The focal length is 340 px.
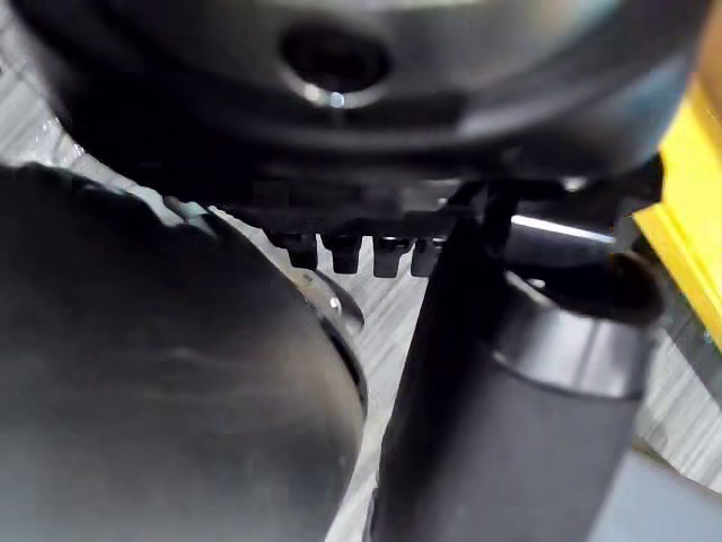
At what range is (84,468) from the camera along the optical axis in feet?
0.202

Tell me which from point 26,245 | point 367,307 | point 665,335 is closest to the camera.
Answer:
point 26,245

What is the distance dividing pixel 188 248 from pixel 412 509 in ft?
0.275

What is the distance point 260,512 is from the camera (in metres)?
0.085

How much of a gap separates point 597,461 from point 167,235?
105 millimetres

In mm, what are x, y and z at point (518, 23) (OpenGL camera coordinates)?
(15, 29, -36)

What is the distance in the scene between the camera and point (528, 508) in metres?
0.055

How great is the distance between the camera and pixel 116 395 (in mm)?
69

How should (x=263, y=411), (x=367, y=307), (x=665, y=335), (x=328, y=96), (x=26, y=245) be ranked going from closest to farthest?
(x=328, y=96)
(x=26, y=245)
(x=263, y=411)
(x=367, y=307)
(x=665, y=335)

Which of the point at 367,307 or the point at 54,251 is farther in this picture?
the point at 367,307

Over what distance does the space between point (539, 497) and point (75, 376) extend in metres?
0.086

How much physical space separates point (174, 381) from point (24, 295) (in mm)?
32

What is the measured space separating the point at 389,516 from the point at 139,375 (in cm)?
6.0

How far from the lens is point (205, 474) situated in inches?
3.02

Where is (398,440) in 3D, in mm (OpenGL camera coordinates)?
(4, -30, -67)

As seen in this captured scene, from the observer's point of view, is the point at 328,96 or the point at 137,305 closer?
the point at 328,96

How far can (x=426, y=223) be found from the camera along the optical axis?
7.9 cm

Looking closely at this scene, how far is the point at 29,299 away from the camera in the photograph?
0.207ft

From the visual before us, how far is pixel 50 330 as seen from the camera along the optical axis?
0.064 m

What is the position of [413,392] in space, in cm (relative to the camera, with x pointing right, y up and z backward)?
(0.7, -1.9, -6.4)

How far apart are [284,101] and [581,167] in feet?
0.136

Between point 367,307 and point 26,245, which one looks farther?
point 367,307

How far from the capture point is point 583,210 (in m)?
0.048
